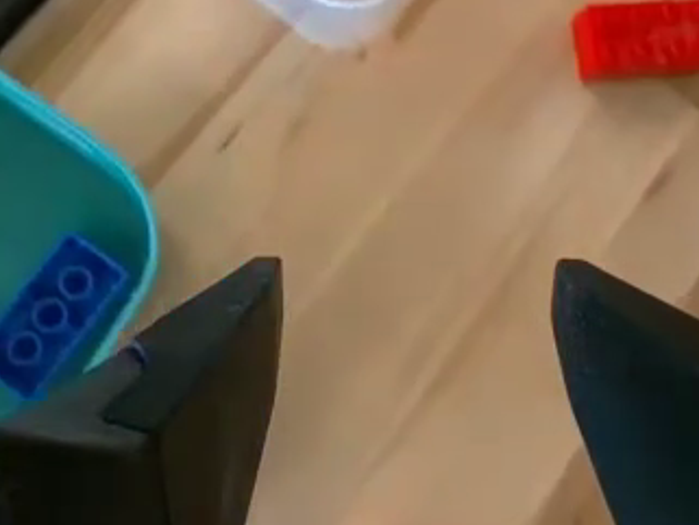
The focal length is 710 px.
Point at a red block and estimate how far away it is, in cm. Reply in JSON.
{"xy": [639, 38], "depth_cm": 32.7}
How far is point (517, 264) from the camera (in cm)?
32.7
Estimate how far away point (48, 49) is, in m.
0.326
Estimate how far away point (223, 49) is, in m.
0.332
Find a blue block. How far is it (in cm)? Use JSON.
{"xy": [64, 299], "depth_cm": 29.0}
